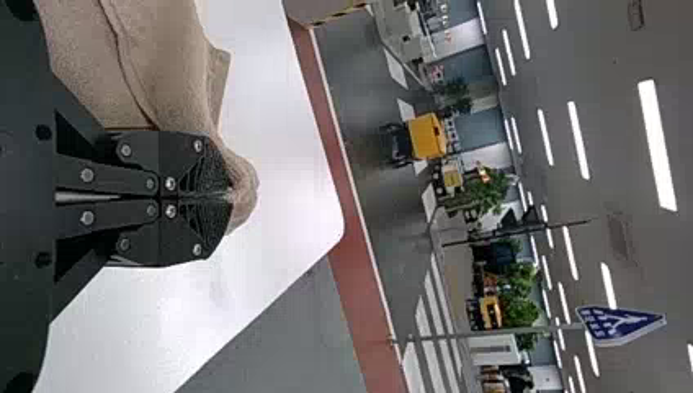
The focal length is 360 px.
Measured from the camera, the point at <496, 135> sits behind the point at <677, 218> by 9.57 metres.
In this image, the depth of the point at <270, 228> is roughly 0.40 metres.
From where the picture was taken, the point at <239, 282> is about 0.33 metres away.
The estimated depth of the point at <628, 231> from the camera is 4.43 metres.
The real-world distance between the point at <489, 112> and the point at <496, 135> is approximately 0.86 metres.
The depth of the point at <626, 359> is 5.59 metres.
